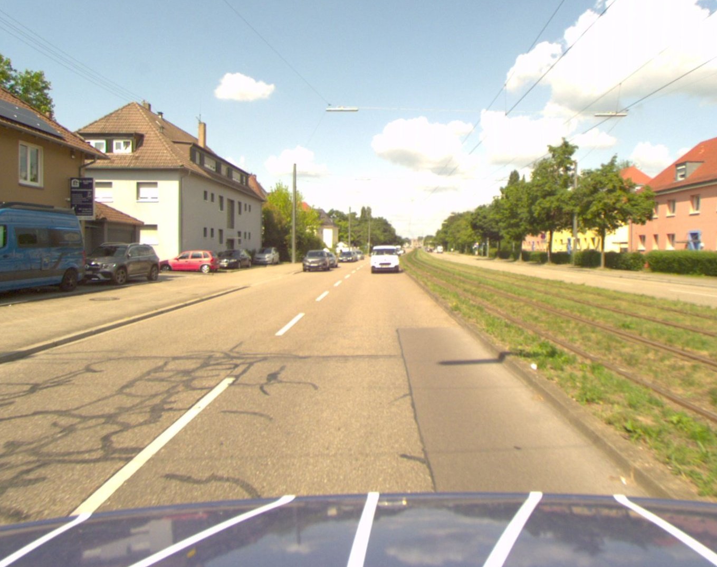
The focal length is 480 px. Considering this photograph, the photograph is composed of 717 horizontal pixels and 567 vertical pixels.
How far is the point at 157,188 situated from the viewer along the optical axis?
31.5 meters

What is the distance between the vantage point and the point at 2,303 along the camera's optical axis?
14150 millimetres

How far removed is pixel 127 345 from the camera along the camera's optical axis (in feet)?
29.9

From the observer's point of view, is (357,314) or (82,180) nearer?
(357,314)

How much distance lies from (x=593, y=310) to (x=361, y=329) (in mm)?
7945

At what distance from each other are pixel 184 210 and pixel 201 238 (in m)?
3.75

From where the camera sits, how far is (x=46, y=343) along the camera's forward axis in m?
8.85

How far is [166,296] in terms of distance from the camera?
1669 cm

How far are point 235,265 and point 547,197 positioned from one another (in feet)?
110

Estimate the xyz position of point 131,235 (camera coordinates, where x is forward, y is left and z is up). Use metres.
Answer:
(27.61, 12.82, 2.76)

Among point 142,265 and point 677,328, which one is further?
point 142,265

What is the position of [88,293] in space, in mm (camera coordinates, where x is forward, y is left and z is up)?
(16812, 9193, -311)

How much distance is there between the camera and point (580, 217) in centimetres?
4013

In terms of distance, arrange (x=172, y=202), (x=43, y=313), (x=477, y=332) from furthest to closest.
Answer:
1. (x=172, y=202)
2. (x=43, y=313)
3. (x=477, y=332)

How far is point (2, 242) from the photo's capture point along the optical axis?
13229 mm

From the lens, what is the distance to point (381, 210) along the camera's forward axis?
78.1 m

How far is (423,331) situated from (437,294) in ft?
26.1

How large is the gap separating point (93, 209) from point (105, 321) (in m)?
12.5

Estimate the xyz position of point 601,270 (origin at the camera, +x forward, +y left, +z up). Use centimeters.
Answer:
(4365, -2248, 125)

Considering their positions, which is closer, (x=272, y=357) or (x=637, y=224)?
(x=272, y=357)

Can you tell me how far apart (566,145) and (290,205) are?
3128 centimetres

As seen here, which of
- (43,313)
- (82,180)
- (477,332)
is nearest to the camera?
(477,332)

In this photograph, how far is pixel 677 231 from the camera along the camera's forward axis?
3826 cm
